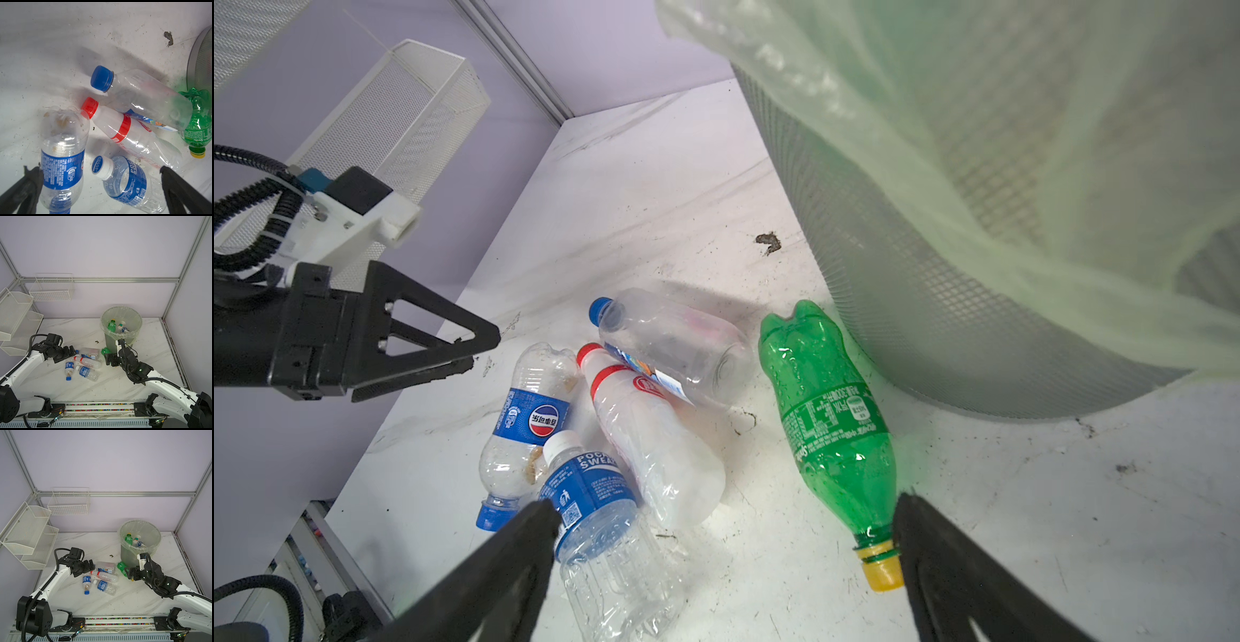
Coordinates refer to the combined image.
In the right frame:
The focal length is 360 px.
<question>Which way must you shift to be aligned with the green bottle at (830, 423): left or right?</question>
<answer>right</answer>
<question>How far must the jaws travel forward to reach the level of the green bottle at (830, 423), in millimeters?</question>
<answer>98 millimeters</answer>
